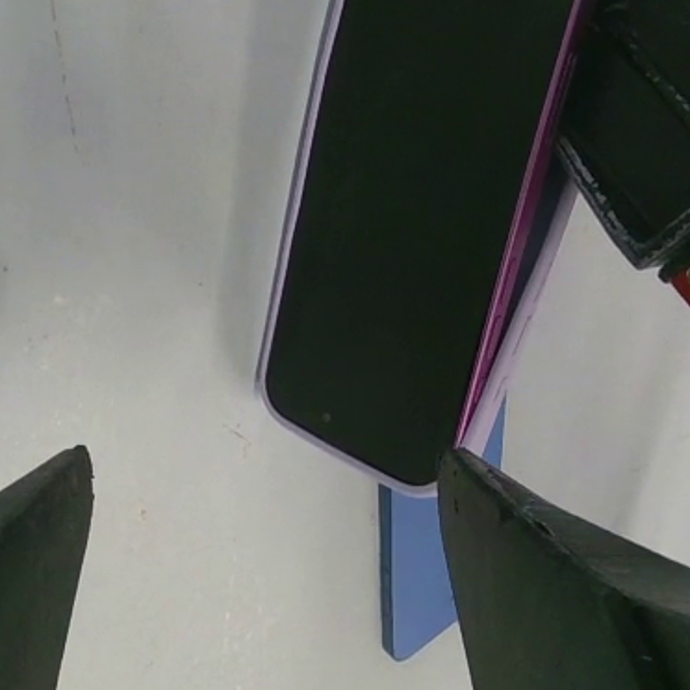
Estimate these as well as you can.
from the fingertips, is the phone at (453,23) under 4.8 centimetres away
no
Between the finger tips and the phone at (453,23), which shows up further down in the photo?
the finger tips
